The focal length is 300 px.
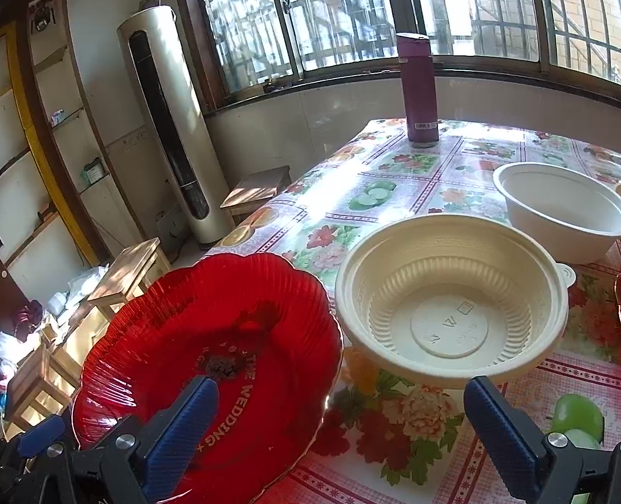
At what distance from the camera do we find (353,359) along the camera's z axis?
187 mm

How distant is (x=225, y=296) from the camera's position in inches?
9.51

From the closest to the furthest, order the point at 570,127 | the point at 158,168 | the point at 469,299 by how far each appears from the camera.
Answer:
the point at 469,299, the point at 570,127, the point at 158,168

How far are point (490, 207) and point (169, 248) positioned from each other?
2.140 m

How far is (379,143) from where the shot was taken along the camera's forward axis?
53.5 cm

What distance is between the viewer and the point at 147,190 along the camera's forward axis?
1830 millimetres

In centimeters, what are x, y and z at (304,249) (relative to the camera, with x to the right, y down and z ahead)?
(-0.7, -0.3, 30.9)

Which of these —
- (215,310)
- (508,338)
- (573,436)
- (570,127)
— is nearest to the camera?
(573,436)

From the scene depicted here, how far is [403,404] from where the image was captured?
0.150 metres

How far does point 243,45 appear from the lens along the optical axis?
5.127ft

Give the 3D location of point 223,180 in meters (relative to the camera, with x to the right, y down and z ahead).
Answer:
(-0.596, -0.500, 1.941)

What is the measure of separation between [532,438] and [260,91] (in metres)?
1.968

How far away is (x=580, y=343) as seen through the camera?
0.135 m

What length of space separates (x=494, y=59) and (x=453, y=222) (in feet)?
4.304

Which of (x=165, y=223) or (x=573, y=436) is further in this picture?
(x=165, y=223)

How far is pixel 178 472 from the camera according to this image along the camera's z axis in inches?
2.60

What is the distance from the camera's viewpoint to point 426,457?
119 mm

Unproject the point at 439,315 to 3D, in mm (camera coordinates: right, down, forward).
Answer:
(93, 44, 196)

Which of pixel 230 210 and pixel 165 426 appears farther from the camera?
pixel 230 210

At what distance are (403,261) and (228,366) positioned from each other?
6.19 inches

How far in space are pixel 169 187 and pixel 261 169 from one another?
0.717 m

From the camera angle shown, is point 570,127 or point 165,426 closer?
point 165,426

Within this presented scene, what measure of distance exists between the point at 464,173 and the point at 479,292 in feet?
0.804
